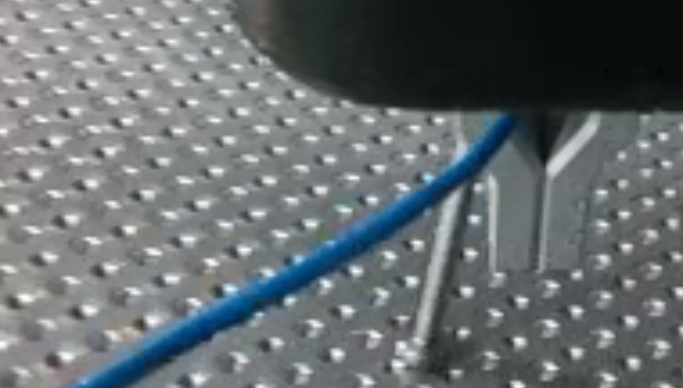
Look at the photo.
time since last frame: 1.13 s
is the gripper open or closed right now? the gripper looks closed, with its two jaws nearly touching.
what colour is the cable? bright blue
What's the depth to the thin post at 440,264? The depth is 33.2 centimetres.
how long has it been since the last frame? it's been 1.13 s since the last frame.
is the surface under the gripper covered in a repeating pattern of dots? yes, the surface has rows of dots all over it.
